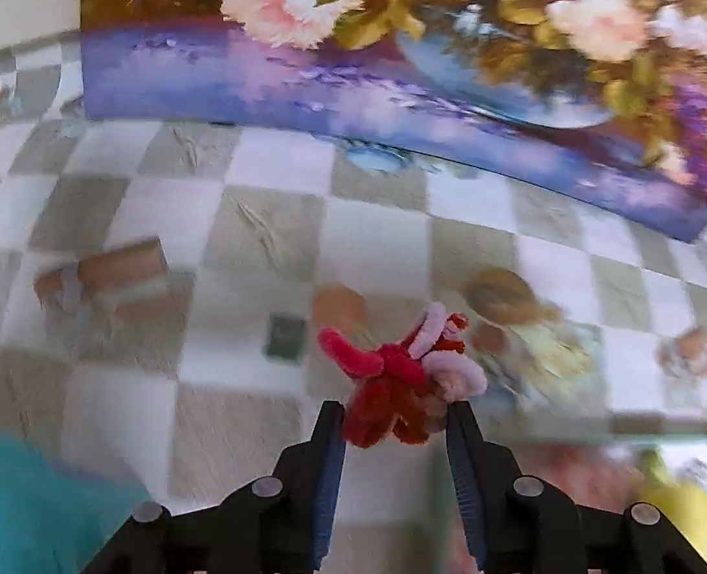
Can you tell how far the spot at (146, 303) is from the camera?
The spot at (146, 303) sits about 19.9 cm away.
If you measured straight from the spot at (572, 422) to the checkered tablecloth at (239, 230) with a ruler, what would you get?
approx 23.6 cm
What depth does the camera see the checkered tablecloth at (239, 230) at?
That's 22.7 cm.
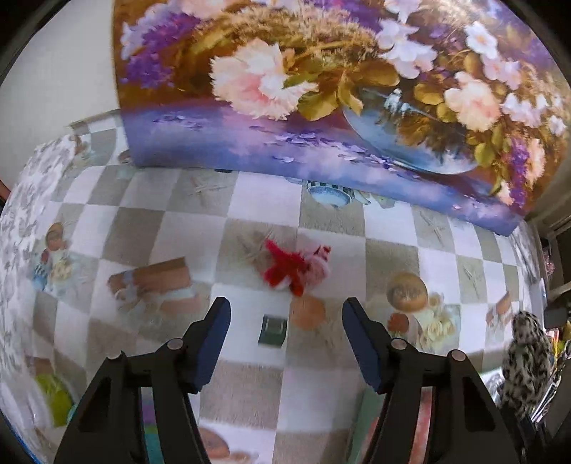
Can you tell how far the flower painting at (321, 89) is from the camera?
The flower painting at (321, 89) sits about 14.2 cm away.
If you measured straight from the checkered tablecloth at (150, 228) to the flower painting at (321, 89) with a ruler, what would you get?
approx 20.1 cm
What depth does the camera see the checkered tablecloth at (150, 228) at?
That's 18.7 cm.
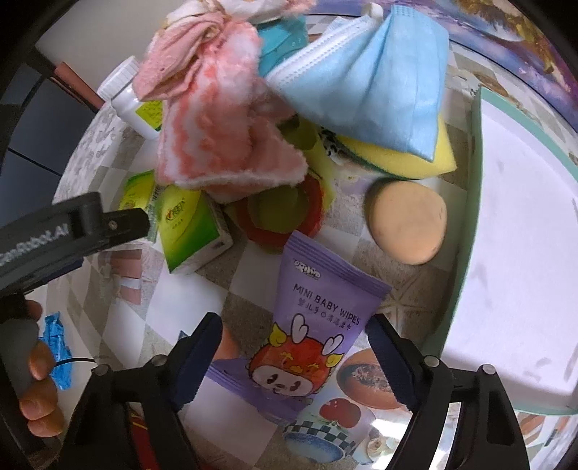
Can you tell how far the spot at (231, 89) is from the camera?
The spot at (231, 89) sits about 7.6 cm away.
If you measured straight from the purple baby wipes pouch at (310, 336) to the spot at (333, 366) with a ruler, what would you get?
approx 2.3 cm
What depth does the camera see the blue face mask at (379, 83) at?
That's 5.8 cm.
